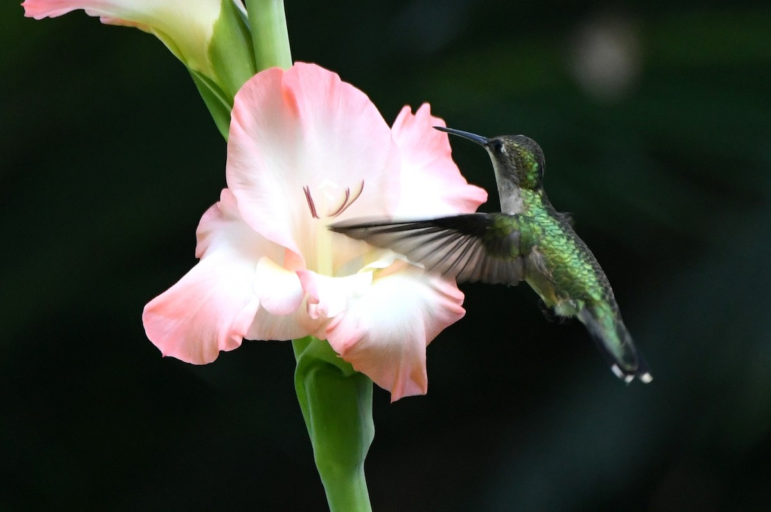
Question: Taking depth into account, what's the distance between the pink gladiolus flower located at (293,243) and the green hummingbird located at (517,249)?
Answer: Around 0.074 m

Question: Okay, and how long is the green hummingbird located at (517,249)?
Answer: Around 0.099 m

